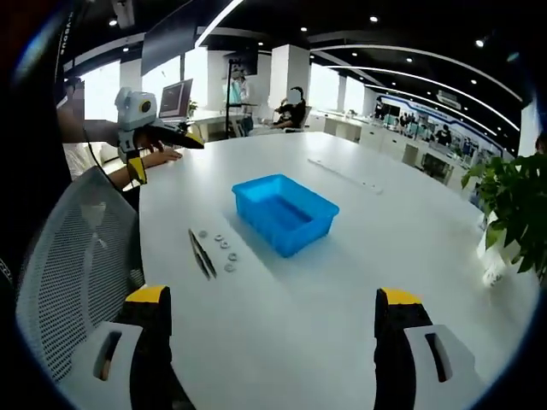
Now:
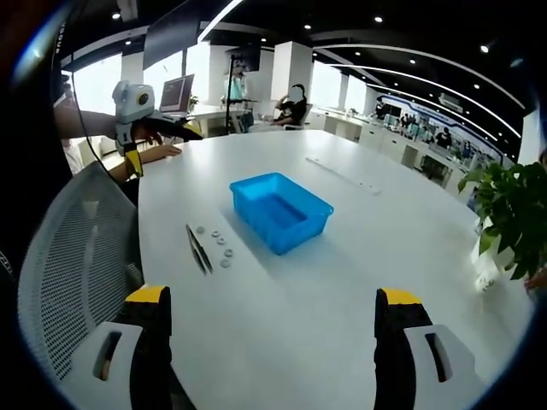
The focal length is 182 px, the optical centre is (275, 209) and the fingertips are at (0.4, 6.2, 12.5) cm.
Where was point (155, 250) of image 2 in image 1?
[156, 254]
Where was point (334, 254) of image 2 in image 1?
[339, 255]
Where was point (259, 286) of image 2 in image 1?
[264, 290]
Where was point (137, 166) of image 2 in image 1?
[140, 173]
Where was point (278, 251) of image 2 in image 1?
[284, 254]
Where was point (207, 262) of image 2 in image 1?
[210, 266]
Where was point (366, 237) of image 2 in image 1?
[371, 237]
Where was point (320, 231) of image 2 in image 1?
[326, 232]
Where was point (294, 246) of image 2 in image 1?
[300, 248]
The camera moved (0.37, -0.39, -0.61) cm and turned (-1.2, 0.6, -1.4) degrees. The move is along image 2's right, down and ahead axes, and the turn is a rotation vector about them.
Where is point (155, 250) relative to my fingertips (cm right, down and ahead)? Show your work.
Same point in image 1: (156, 254)
Lens distortion: too large to triangulate
Depth ≈ 25.0 cm
Right of the camera ≈ -20.1 cm
Down from the camera ≈ 6.9 cm
From the fingertips = (right, down, depth) - fingertips = (-20.1, 6.9, 25.0) - (0.4, 6.2, 12.5) = (-20.5, 0.7, 12.5) cm
Would the fingertips close on that exact spot? no
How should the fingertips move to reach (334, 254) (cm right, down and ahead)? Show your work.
Same point in image 1: (339, 255)
Lens distortion: small
With the camera's turn undone = (339, 255) rotated by (1.2, -0.6, 1.4) degrees = (335, 252)
Disparity in y = 252 - 254 = -2 px, too small to triangulate
Depth ≈ 28.2 cm
Right of the camera ≈ 9.8 cm
Down from the camera ≈ 7.5 cm
From the fingertips = (right, down, depth) - fingertips = (9.8, 7.5, 28.2) - (0.4, 6.2, 12.5) = (9.4, 1.3, 15.7) cm
Would the fingertips close on that exact spot? no
